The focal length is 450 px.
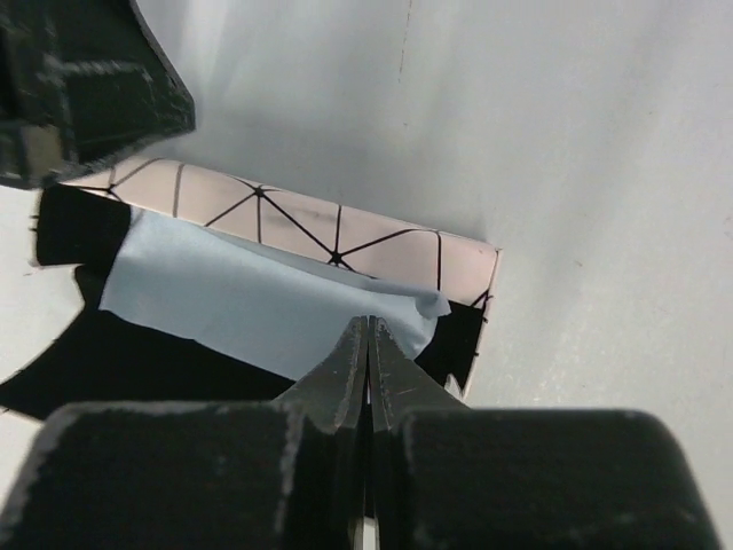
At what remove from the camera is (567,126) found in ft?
0.539

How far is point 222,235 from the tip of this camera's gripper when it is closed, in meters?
0.063

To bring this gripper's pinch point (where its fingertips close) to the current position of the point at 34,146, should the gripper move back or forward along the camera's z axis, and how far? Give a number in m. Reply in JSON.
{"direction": "back", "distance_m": 0.058}

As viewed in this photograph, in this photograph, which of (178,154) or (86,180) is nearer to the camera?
(86,180)

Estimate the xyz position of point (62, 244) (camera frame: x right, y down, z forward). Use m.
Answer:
(-0.121, -0.013, 0.173)

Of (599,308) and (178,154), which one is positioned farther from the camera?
(178,154)

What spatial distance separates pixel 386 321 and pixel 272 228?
0.163 feet

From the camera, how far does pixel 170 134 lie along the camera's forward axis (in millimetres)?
157

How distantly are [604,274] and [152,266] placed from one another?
173mm

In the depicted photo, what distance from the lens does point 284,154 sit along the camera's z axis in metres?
0.179

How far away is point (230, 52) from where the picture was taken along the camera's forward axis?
18.1 cm

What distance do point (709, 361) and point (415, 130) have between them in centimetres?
13.8

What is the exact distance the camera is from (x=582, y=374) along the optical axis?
168 mm

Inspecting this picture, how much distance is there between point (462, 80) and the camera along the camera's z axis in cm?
16.9

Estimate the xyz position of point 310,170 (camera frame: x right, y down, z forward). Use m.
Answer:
(-0.024, -0.043, 0.178)

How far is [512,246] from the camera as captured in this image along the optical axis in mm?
169

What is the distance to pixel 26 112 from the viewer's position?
89mm

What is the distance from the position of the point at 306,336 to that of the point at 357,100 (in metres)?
0.093

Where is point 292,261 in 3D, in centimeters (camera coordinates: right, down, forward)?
(-2.8, -0.6, 15.9)

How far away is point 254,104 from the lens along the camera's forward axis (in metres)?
0.180

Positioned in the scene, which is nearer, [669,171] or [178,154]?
[669,171]

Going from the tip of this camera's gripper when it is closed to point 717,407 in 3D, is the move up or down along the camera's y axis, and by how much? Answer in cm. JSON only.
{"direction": "down", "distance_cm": 3.0}

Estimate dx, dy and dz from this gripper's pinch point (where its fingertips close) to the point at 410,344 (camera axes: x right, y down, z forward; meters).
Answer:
(0.014, 0.006, 0.004)

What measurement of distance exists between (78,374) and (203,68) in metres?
0.129

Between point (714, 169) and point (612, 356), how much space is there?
0.250 ft
